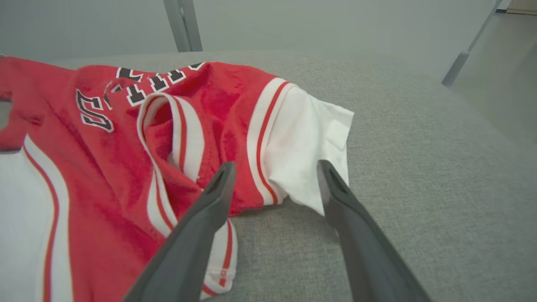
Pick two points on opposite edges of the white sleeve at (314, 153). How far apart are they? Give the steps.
Real size ≈ 7.1 cm
Edge pixels: (270, 133), (347, 168)
Size in the image = √((347 - 270)² + (168 - 133)²) = 85 px
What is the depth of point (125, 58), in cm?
32.0
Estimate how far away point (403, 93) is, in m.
0.263
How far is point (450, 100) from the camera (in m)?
0.259
